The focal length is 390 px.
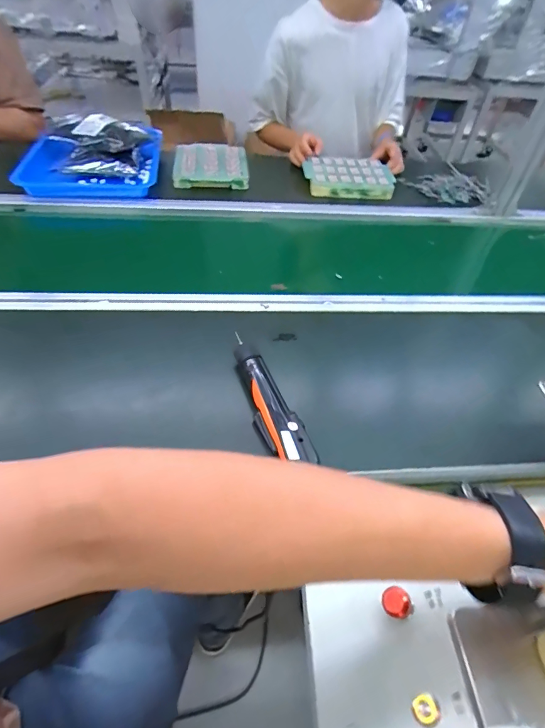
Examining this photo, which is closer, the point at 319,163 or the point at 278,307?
the point at 278,307

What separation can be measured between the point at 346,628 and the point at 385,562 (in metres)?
0.211

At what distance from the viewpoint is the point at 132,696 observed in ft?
1.452

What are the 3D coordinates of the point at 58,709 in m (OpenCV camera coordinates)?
(-0.225, 0.363, 0.414)

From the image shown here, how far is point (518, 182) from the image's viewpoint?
2.991ft

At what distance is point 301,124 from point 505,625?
1.466m

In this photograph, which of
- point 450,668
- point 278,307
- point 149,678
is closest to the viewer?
point 450,668

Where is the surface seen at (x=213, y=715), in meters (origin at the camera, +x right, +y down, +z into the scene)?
(-0.133, 0.786, 0.880)

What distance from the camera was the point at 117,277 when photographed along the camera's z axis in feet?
3.618

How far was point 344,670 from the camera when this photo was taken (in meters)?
0.347

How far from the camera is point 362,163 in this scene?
1038 millimetres

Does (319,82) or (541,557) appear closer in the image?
(541,557)

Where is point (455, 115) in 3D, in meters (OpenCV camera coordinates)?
(1.082, -1.468, 2.325)

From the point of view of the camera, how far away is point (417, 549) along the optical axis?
0.201 metres

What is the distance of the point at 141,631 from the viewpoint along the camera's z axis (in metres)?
0.490

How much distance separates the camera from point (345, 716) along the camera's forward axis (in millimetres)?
326

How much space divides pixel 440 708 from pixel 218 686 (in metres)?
0.802

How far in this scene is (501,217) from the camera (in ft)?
3.149

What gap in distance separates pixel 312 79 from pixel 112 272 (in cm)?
83.7

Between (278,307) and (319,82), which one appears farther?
(319,82)

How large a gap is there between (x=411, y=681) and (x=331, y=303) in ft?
1.752

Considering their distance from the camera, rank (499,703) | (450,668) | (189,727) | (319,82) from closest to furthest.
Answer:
(499,703) < (450,668) < (189,727) < (319,82)

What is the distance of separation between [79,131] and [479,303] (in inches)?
38.24
